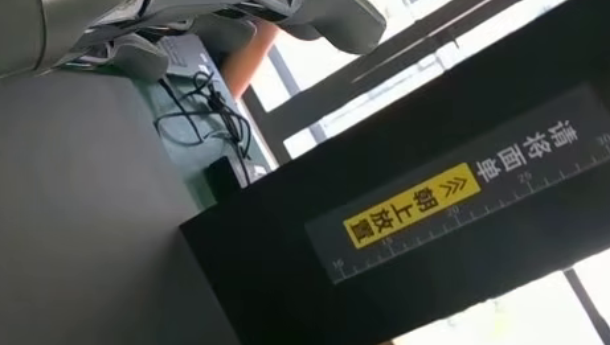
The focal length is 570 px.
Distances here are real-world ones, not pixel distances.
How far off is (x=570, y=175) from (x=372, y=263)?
13.8 centimetres

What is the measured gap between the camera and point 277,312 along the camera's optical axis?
0.435m

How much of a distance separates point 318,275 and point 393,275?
0.179 ft

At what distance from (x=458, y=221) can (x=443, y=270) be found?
0.114 ft

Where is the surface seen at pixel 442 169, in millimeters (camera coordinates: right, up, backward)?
(90, 1, -397)

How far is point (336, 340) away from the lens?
0.422 meters

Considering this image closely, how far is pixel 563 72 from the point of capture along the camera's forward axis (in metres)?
0.377

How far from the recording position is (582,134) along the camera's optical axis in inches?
14.75

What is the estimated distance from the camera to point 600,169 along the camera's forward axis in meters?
0.373

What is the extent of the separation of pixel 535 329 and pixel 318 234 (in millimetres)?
3149

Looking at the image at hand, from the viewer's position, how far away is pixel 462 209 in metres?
0.395

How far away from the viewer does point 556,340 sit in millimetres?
3169

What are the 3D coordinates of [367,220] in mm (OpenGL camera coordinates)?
(42, -34, -412)

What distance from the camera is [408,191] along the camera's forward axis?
0.404 m

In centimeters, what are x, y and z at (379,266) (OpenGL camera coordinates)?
(5.1, -6.7, -41.1)

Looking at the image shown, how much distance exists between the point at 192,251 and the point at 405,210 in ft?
0.566

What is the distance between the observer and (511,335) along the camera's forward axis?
10.683 ft

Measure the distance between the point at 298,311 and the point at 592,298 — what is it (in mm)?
3079
